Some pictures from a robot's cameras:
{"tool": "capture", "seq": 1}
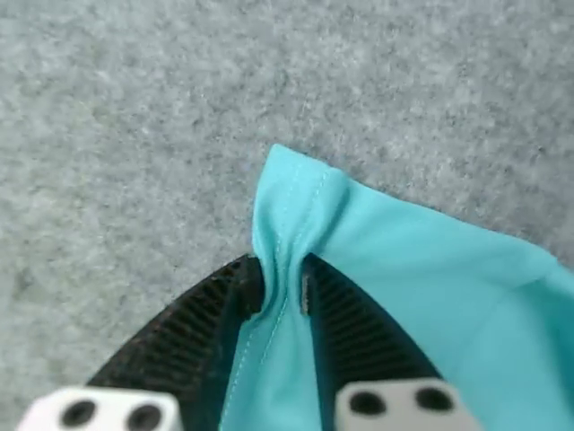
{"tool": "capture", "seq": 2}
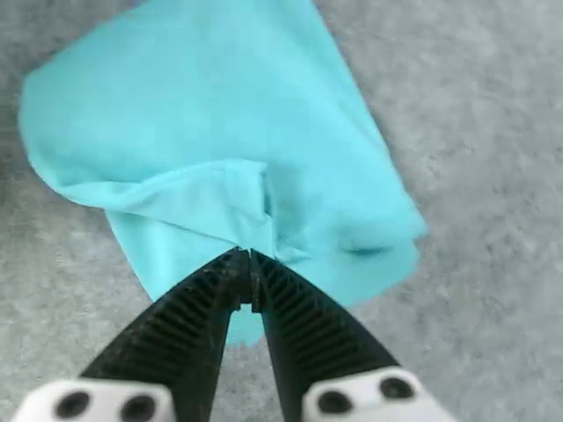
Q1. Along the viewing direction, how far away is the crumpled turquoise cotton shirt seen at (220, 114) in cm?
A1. ~17.9 cm.

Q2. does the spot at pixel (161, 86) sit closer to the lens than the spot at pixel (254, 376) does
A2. Yes.

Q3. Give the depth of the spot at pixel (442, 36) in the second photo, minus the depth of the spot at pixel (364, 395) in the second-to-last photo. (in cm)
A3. 11.8 cm.

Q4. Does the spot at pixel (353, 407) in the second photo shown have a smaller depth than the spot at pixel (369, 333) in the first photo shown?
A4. Yes.

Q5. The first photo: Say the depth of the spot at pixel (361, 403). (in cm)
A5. ~7.7 cm.

